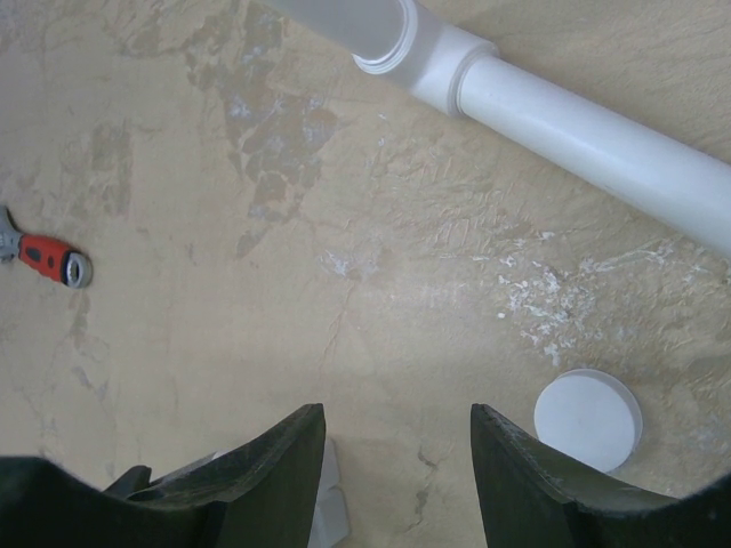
The camera sees point [101, 296] at a depth of forty-six centimetres.
Relative to the camera, the round white cap seen at [588, 419] sits at a depth of eighteen centimetres.
Point [275, 89] is farther from the camera than point [396, 201] by six centimetres.
In this photo, of point [216, 196] and point [56, 98], the more distant one is point [56, 98].
Measured from the camera, the closer of point [452, 523] and point [320, 193] is point [452, 523].
A string stretched from the round white cap seen at [588, 419] to point [216, 196] would measure twenty-seven centimetres.
